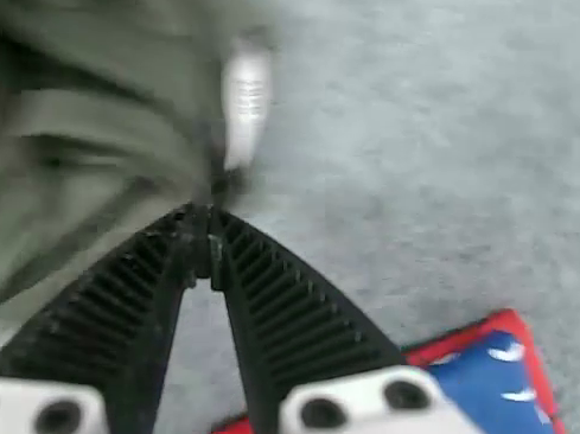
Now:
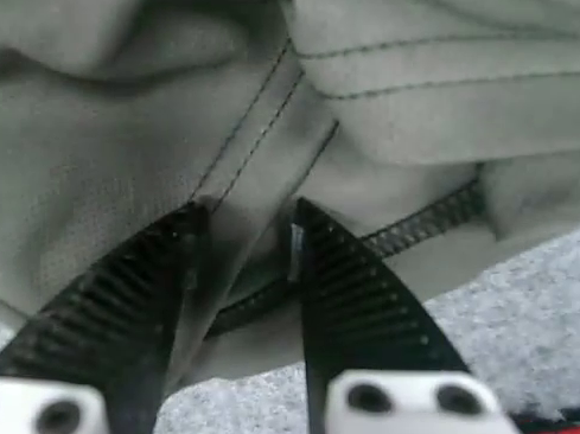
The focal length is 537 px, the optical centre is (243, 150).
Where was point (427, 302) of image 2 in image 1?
hidden
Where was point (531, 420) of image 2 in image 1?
hidden
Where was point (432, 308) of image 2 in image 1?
hidden
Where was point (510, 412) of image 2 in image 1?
hidden
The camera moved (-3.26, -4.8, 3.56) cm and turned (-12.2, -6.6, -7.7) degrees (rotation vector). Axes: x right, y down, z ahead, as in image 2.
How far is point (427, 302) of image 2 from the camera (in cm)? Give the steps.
Match in image 1: hidden, so can't triangulate
Depth by eye ≈ 16.8 cm
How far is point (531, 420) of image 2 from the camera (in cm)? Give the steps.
Match in image 1: hidden, so can't triangulate
Depth by eye ≈ 19.2 cm
